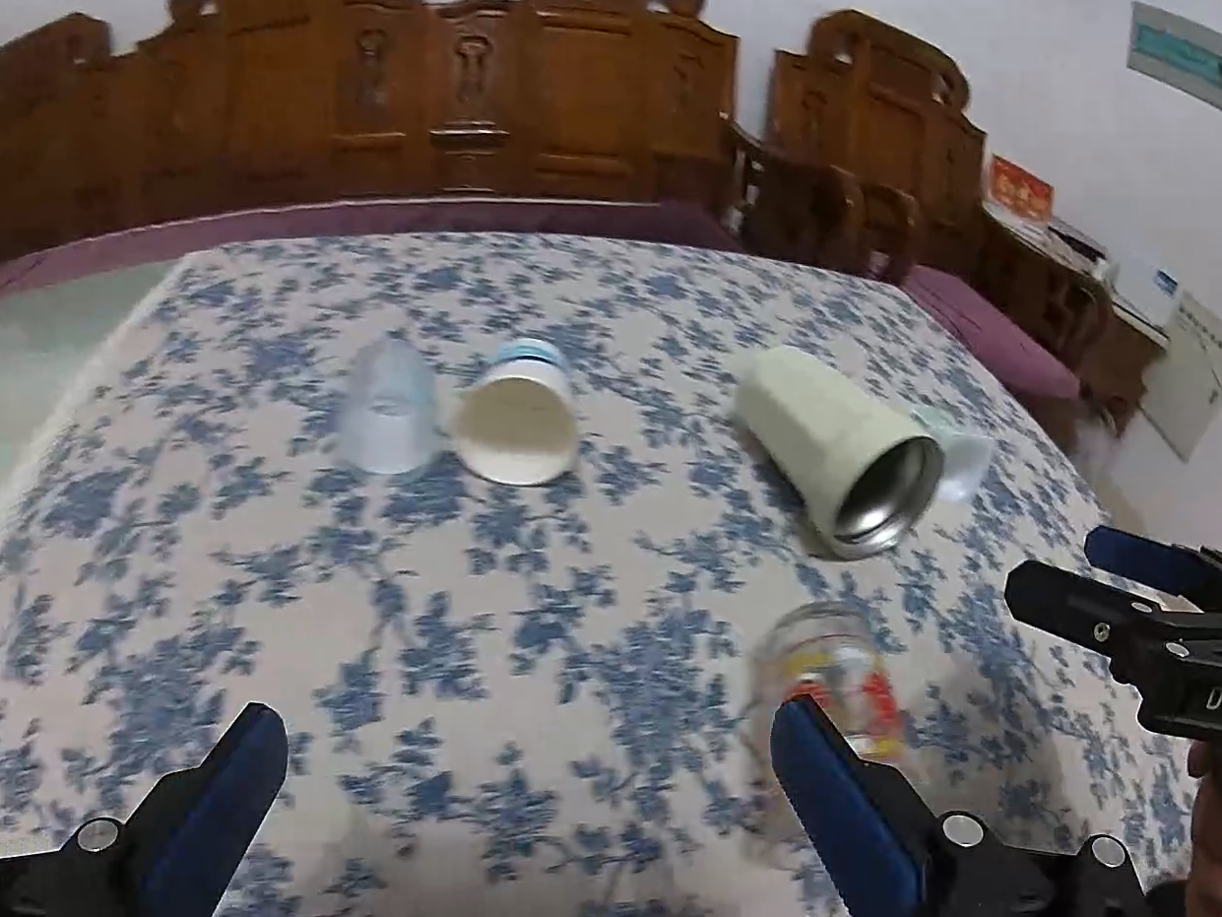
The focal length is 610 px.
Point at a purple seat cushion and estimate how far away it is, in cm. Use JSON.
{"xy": [994, 338], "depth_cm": 90.0}
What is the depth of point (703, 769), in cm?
24.2
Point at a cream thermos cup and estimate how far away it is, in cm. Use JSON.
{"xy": [863, 463], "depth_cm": 28.2}
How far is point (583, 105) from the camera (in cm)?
107.8
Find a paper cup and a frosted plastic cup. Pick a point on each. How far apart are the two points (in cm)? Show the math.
Paper cup: pixel (518, 431), depth ≈ 34.0 cm
Frosted plastic cup: pixel (392, 414), depth ≈ 32.8 cm
Difference across the image ≈ 7.1 cm
Depth difference = 34.0 − 32.8 = 1.2 cm
Straight-line distance = √(difference across the image² + depth difference²) = √(7.1² + 1.2²) = 7.2 cm
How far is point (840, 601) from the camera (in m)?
0.312
